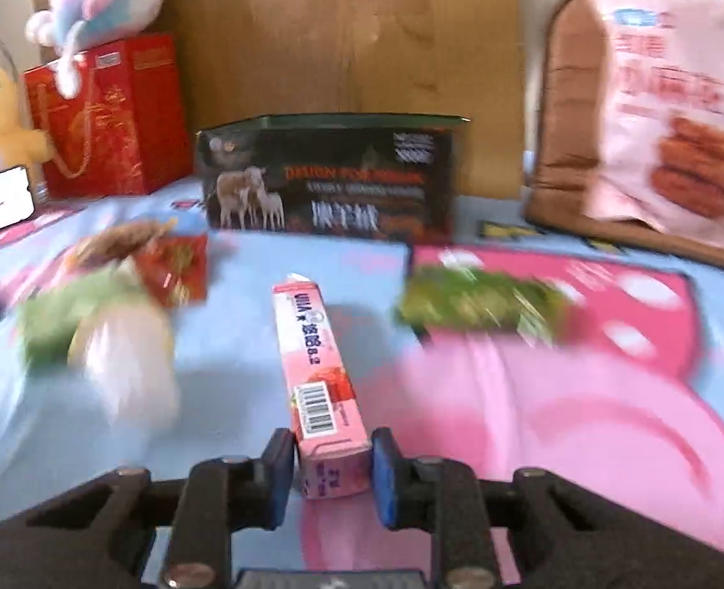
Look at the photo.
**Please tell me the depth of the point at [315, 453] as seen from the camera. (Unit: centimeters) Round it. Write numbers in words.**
Twelve centimetres

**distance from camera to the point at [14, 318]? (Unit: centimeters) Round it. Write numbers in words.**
Twenty-six centimetres

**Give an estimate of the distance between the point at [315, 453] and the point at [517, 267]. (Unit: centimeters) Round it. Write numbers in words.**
Twenty-one centimetres

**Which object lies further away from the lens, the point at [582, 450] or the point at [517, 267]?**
The point at [517, 267]

